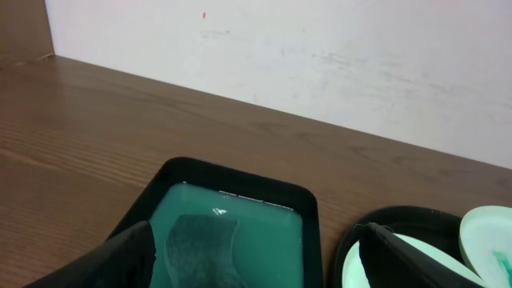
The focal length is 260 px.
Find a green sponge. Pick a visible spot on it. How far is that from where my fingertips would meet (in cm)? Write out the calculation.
Where the fingertips would meet: at (255, 236), depth: about 9.5 cm
Green sponge: at (200, 237), depth: about 25.2 cm
Forward = object depth - fingertip depth = 25.2 - 9.5 = 15.7 cm
Right of the fingertips: about -5.5 cm
Down from the fingertips: about 5.6 cm
Total distance = sqrt(forward^2 + right^2 + down^2) = sqrt(15.7^2 + (-5.5)^2 + 5.6^2) = 17.6 cm
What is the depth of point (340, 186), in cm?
40.9
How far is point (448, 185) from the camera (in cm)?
48.9
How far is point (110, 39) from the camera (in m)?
0.537
